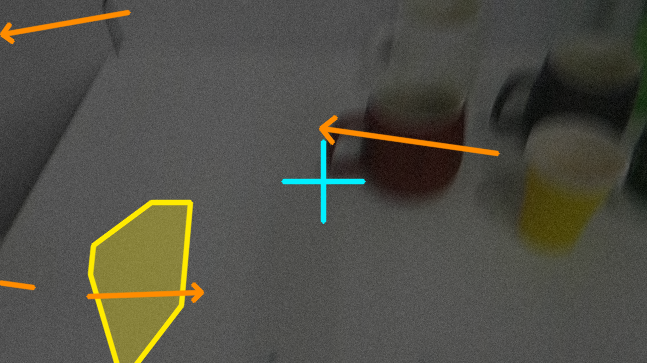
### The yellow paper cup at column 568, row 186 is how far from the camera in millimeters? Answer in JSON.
{"value_mm": 398}

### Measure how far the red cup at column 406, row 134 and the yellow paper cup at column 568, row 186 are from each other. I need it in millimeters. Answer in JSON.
{"value_mm": 125}

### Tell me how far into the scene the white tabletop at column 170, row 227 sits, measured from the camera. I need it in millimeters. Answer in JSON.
{"value_mm": 477}

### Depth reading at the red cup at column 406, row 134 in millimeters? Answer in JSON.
{"value_mm": 445}

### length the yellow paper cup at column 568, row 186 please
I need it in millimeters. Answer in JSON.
{"value_mm": 96}

